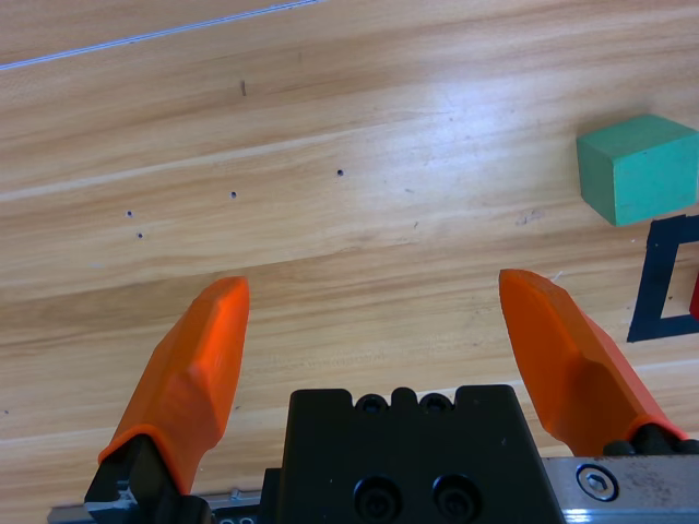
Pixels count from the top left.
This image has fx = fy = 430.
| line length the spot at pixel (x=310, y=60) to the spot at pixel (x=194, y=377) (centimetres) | 18.7 |
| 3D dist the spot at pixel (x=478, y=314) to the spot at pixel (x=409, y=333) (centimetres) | 5.2 |
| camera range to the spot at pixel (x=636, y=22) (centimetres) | 21.4 |
